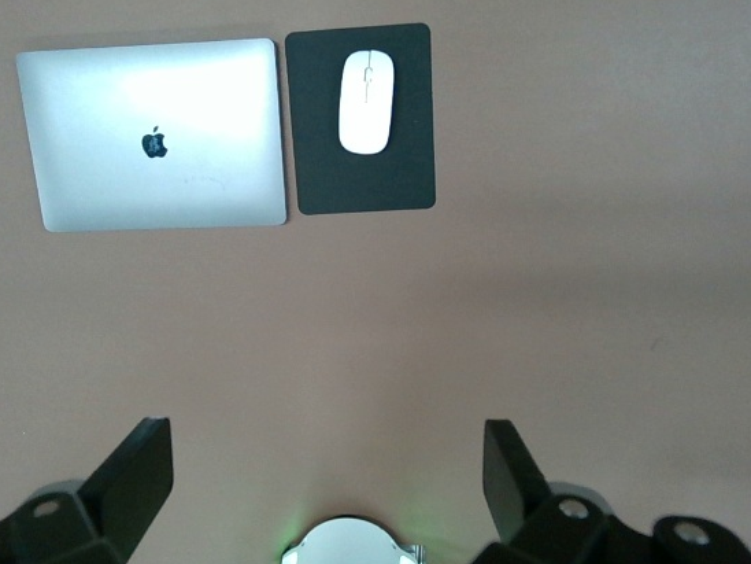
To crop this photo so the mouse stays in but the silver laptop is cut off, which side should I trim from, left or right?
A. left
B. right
A
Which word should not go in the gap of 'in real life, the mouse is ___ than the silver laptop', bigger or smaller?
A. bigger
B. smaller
A
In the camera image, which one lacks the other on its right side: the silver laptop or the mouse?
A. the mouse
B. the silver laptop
A
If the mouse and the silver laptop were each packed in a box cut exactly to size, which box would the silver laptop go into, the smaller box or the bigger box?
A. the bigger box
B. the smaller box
A
